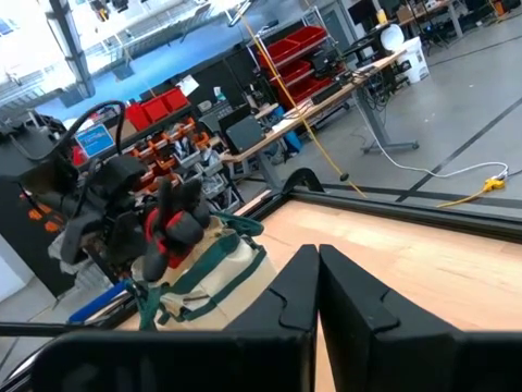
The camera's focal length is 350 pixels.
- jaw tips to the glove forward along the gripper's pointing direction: 22.4 cm
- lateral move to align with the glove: 11.3 cm left
